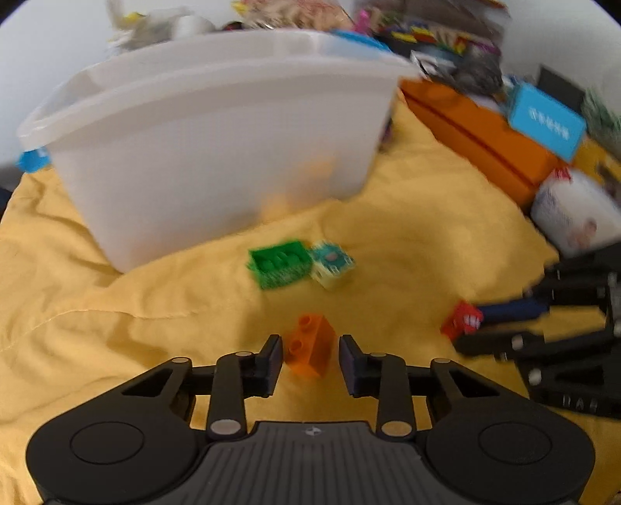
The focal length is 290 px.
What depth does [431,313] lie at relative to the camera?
18.3 cm

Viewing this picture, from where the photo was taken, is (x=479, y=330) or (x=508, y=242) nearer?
(x=479, y=330)

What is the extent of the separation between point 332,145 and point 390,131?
195mm

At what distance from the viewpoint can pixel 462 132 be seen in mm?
330

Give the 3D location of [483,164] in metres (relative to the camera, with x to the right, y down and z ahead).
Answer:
(0.229, -0.148, 0.314)

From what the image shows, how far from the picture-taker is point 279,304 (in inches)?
6.95

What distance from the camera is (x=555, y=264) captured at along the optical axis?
14.2 cm

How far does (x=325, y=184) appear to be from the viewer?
0.224 m

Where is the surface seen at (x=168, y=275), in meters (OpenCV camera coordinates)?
(-0.089, -0.001, 0.167)

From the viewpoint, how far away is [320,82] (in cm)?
14.1

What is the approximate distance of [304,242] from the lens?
0.647 feet

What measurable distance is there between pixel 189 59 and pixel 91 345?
0.256m

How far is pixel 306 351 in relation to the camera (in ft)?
0.470

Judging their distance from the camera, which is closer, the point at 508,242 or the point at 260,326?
the point at 260,326

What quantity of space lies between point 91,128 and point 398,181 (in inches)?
10.37

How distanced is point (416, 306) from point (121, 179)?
198 mm

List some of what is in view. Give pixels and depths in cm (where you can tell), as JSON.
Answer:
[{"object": "orange brick", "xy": [310, 349], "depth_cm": 14.3}, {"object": "green brick", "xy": [280, 263], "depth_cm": 17.7}, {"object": "orange box", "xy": [477, 131], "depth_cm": 30.5}, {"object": "white packet", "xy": [574, 217]}, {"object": "white plastic bin", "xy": [216, 128], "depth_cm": 13.6}, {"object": "blue card", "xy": [545, 120]}]

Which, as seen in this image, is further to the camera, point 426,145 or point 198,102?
point 426,145
